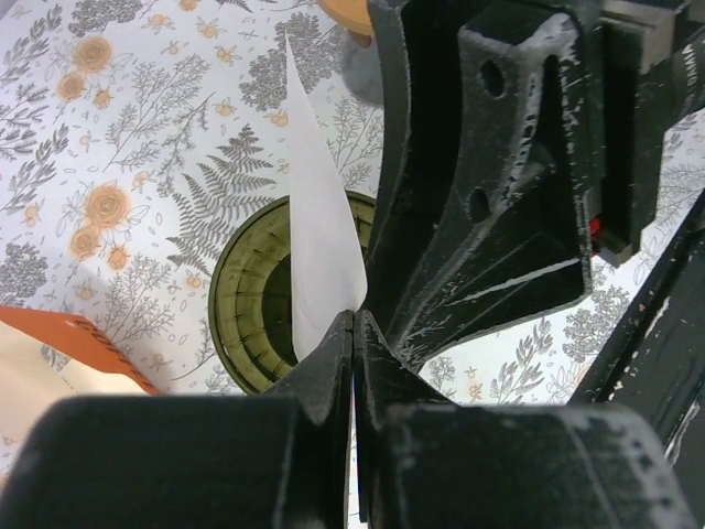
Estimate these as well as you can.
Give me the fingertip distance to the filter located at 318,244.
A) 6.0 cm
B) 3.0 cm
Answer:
B
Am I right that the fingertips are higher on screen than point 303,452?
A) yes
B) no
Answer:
A
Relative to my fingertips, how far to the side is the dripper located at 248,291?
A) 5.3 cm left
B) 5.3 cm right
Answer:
A
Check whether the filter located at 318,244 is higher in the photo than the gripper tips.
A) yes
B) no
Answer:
A
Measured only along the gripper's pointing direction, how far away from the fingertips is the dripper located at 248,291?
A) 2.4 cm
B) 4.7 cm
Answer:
B
